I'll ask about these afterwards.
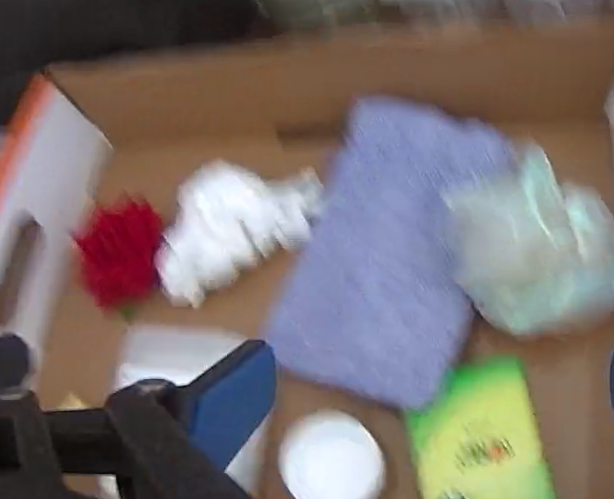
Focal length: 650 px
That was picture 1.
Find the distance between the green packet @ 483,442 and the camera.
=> 9.0 inches
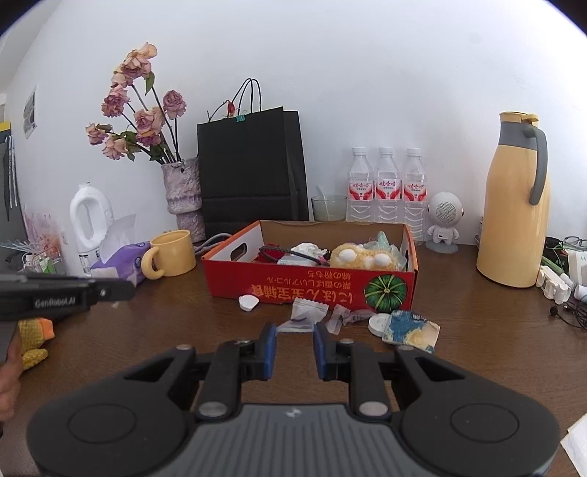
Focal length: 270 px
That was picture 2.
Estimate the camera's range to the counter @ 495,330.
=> 11.5 inches
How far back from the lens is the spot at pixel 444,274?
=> 17.9 inches
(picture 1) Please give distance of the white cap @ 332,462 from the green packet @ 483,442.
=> 2.4 inches
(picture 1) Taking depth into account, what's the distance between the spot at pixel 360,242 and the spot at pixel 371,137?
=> 2.2 inches
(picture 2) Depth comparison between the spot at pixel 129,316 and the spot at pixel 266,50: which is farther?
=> the spot at pixel 266,50
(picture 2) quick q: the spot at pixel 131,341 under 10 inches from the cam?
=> no
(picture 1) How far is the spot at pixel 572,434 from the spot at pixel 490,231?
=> 3.6 inches
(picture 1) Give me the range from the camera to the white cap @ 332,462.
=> 9.9 inches
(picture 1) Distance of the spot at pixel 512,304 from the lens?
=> 9.2 inches
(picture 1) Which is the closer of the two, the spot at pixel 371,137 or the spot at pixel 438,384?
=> the spot at pixel 438,384
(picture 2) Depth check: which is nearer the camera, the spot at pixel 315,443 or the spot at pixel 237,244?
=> the spot at pixel 315,443
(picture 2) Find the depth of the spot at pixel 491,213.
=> 15.6 inches
